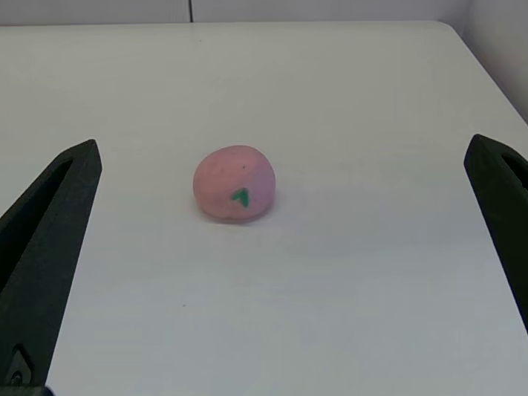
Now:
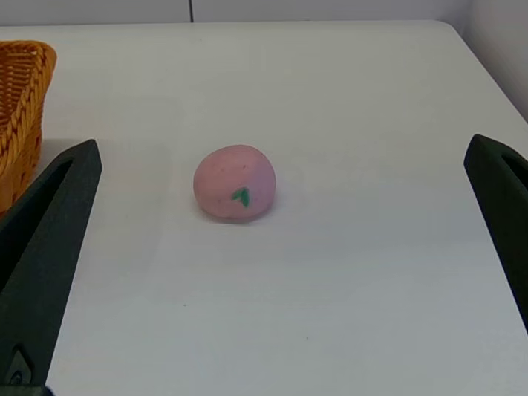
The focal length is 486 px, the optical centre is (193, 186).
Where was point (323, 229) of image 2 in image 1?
[322, 229]
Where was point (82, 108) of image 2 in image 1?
[81, 108]
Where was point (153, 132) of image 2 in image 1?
[152, 132]
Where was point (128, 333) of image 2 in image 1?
[127, 334]
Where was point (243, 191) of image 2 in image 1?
[242, 191]
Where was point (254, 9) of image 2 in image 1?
[254, 9]
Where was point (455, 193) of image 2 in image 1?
[455, 194]
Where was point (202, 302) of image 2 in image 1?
[201, 303]
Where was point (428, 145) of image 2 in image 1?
[427, 146]
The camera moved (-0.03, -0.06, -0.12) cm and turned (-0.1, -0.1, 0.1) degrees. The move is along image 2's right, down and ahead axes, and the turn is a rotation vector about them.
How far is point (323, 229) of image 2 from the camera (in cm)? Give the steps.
In image 1: (322, 229)
Lens distortion: small
Corrected for the turn = (322, 229) rotated by (0.1, 0.1, -0.1) degrees = (323, 228)
Parallax in y = 228 - 229 = -1 px, too small to triangulate
Estimated depth ≈ 42.3 cm
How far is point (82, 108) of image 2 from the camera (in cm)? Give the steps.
In image 1: (81, 108)
Lens distortion: small
Corrected for the turn = (81, 108) rotated by (0.1, 0.1, -0.1) degrees = (82, 107)
Parallax in y = 107 - 108 = -1 px, too small to triangulate
Estimated depth ≈ 56.8 cm
